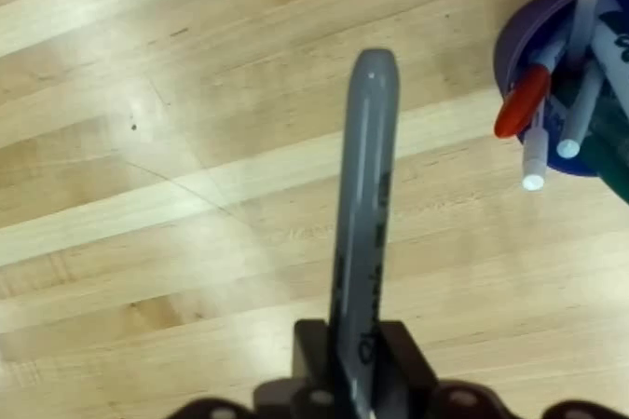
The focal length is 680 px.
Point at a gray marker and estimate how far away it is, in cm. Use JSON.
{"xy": [373, 101], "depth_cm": 14.6}
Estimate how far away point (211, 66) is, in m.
0.397
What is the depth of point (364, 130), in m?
0.148
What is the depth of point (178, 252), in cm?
45.6
